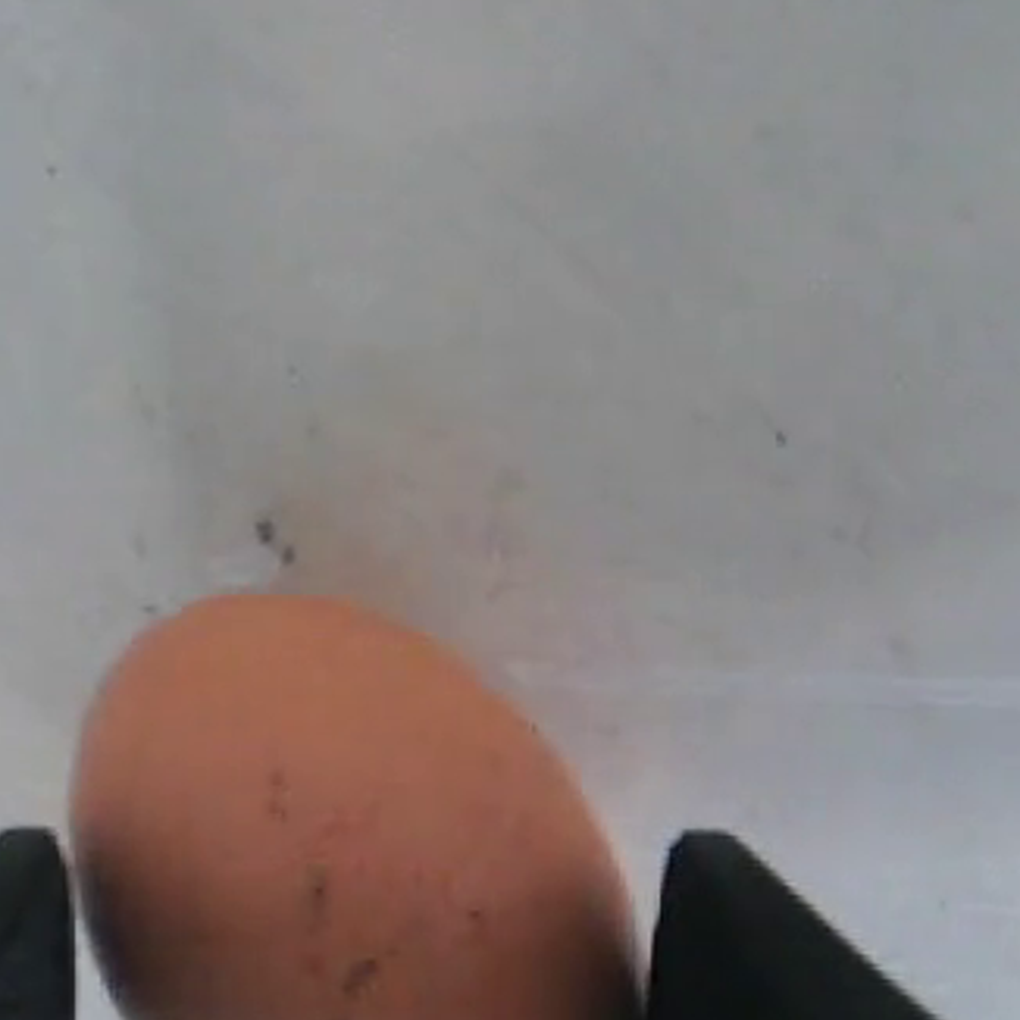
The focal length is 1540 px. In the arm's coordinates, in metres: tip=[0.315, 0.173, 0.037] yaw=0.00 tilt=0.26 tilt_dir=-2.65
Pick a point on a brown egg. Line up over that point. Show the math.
Brown egg: pixel (348, 905)
Going straight down, the gripper lands at: (370, 939)
Gap right in the image ≈ 0.000 m
Gap up in the image ≈ 0.007 m
Image right, in the arm's axes = (cos(yaw), sin(yaw)) = (cos(0.00), sin(0.00)) = (1.000, 0.000)
Image up, in the arm's axes = (-sin(yaw), cos(yaw)) = (0.000, 1.000)
Move = gap right * image right + gap up * image up = 0.000 * (1.000, 0.000) + 0.007 * (0.000, 1.000) = (0.000, 0.007) m
Target = tip + move = (0.315, 0.173) + (0.000, 0.007) = (0.315, 0.180) m
Distance to move = sqrt(0.000^2 + 0.007^2) = 0.007 m
Lined up before the move (within 0.02 m)? 0.007 < 0.02, so yes
